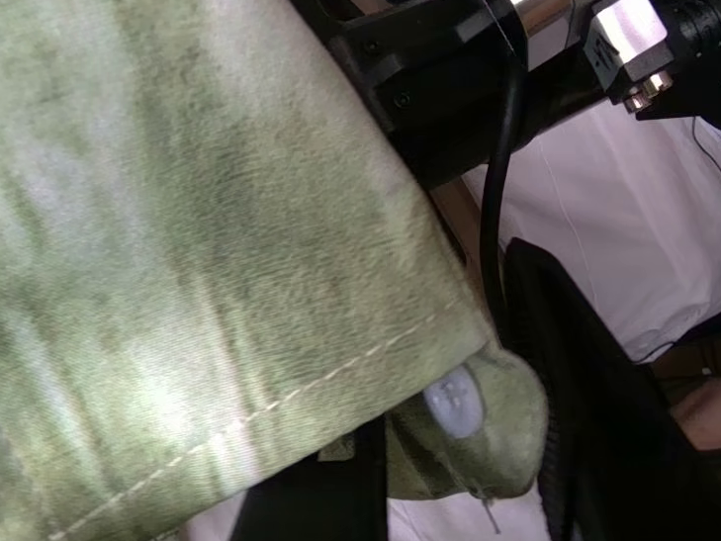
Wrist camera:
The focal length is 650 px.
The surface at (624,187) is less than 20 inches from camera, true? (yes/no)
no

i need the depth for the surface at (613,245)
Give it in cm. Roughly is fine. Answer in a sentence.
The camera is separated from the surface at (613,245) by 94 centimeters.

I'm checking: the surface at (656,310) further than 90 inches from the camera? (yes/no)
no

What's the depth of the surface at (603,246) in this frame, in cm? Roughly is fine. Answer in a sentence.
From the viewpoint of this photo, the surface at (603,246) is 95 centimeters away.

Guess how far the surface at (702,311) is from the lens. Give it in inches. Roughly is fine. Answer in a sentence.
Measured from the camera, the surface at (702,311) is 38 inches away.

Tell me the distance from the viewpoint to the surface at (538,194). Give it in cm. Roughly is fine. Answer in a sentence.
The camera sees the surface at (538,194) at a depth of 96 centimeters.

